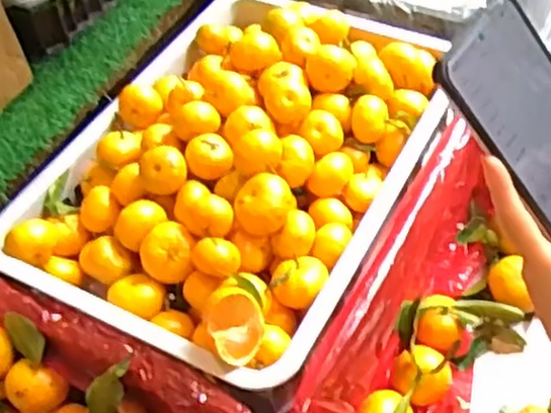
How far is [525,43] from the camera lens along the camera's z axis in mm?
412

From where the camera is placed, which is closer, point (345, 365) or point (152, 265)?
point (345, 365)

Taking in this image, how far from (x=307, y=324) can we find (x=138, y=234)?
0.596ft

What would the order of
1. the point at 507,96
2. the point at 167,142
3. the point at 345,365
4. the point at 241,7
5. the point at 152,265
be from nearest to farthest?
1. the point at 507,96
2. the point at 345,365
3. the point at 152,265
4. the point at 167,142
5. the point at 241,7

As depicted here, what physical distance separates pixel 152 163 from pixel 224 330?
18.4 cm

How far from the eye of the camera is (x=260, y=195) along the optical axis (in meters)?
0.66

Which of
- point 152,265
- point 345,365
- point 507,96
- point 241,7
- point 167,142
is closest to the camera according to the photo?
point 507,96

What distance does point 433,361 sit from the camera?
69.9 cm

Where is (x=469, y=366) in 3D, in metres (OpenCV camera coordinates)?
(0.199, 0.165, 0.734)

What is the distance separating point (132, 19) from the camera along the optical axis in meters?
0.82

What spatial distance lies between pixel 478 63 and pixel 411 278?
0.31m

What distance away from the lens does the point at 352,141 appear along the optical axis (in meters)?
0.76

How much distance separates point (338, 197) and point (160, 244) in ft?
0.59

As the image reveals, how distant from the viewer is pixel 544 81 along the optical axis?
417 mm

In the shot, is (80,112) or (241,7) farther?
(241,7)

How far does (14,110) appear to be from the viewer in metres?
0.73

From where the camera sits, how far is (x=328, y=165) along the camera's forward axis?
71.2 centimetres

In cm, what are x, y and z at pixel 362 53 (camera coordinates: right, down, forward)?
(9.8, -17.4, 82.2)

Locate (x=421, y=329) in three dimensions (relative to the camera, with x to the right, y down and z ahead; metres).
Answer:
(0.148, 0.124, 0.726)

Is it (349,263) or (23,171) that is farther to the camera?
(23,171)

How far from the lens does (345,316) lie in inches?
24.01

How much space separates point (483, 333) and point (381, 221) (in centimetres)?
18.8

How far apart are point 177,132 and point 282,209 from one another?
139 mm
